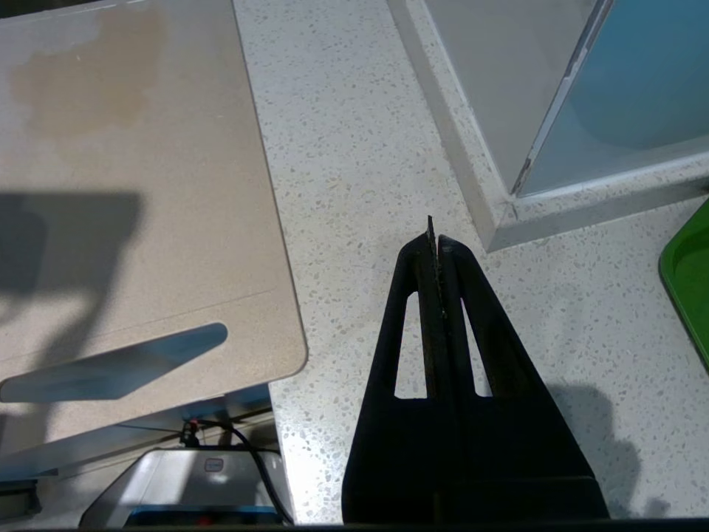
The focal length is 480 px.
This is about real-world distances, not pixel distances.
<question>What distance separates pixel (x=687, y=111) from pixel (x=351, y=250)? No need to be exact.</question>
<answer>distance from pixel (x=687, y=111) to pixel (x=351, y=250) is roughly 223 mm</answer>
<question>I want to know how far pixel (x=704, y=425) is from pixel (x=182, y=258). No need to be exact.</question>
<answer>Pixel (x=704, y=425) and pixel (x=182, y=258) are 353 mm apart.</answer>
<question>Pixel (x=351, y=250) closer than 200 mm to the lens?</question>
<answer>no</answer>
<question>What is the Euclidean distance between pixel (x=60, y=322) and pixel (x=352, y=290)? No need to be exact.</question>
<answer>In the real scene, pixel (x=60, y=322) and pixel (x=352, y=290) are separated by 193 mm, point to point.</answer>
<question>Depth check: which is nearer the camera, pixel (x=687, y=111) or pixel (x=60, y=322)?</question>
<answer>Comparing pixel (x=687, y=111) with pixel (x=60, y=322), the nearer to the camera is pixel (x=687, y=111).</answer>
